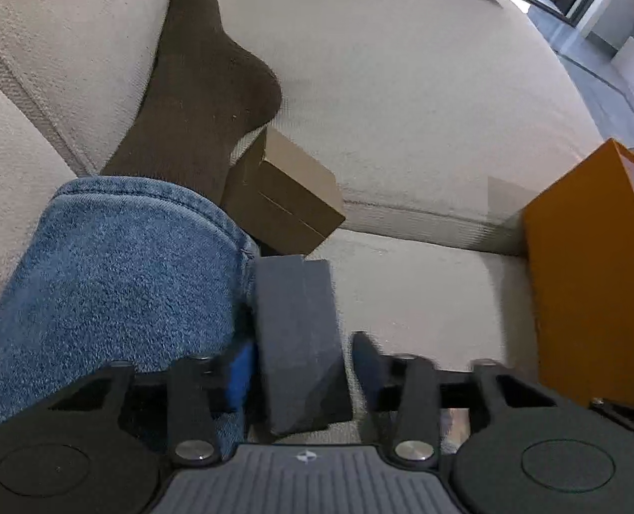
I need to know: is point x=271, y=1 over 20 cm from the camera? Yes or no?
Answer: Yes
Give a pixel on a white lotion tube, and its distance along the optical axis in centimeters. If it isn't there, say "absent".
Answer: absent
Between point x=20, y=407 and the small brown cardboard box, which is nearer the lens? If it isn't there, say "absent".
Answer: point x=20, y=407
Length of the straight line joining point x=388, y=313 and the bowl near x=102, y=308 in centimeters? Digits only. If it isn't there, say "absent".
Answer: absent
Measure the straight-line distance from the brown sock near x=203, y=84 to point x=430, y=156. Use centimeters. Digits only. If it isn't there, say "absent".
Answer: 19.3
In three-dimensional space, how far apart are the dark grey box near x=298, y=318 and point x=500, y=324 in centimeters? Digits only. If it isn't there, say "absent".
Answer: 19.4
